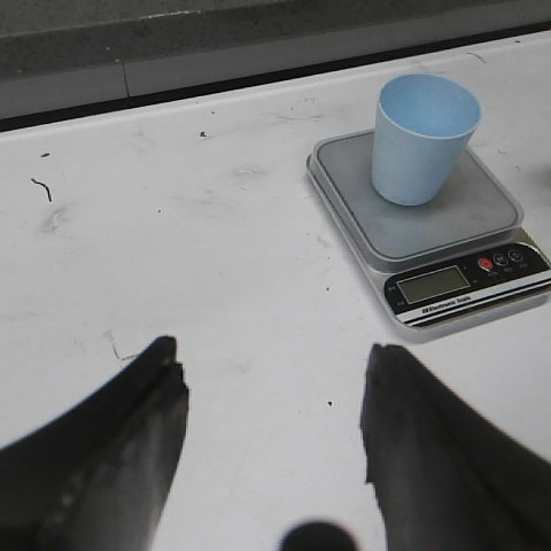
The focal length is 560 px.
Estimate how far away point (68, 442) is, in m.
0.08
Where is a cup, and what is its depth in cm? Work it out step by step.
Pixel: (427, 117)
Opposite edges: (381, 194), (445, 78)
Span in the image = √((445 - 381)² + (194 - 78)²) = 132 px
Actual span ≈ 10.1 cm
Depth = focal length · actual span / span in the image = 560 · 10.1 / 132 = 42.8 cm
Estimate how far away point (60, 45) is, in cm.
49.9
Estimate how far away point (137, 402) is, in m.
0.09
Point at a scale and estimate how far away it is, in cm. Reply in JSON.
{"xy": [452, 264], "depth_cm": 44.6}
